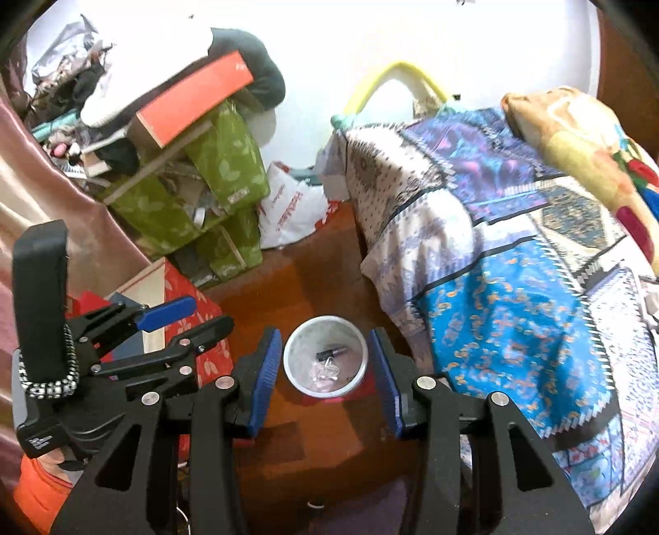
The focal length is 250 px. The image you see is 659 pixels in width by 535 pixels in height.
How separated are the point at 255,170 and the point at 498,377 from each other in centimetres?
66.0

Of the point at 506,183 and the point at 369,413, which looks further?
the point at 369,413

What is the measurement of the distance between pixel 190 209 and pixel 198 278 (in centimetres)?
41.0

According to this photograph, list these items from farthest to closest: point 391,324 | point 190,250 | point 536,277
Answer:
point 190,250 → point 391,324 → point 536,277

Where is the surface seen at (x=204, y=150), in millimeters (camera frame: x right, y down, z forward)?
(-271, -282, 493)

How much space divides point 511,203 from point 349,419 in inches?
24.44

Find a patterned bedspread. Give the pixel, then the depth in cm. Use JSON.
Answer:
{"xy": [494, 296], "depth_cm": 24.1}

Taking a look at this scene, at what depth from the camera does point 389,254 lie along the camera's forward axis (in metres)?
0.36

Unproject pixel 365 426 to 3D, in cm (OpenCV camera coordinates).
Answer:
(11.7, 40.6, 57.8)

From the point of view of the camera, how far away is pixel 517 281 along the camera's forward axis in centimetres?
23.2

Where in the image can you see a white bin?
(363, 350)

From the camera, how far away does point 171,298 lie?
576 millimetres

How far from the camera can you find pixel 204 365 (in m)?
0.58

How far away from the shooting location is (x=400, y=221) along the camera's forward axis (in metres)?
0.33

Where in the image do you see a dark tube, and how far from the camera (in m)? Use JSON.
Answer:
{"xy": [331, 352], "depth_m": 0.683}

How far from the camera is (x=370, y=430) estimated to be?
56.9 centimetres

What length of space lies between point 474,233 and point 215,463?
33.2 centimetres

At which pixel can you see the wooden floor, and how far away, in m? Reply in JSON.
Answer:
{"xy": [329, 444], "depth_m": 0.570}

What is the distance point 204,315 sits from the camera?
709 mm

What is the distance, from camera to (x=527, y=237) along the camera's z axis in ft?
0.84

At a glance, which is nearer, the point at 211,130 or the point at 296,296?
the point at 211,130
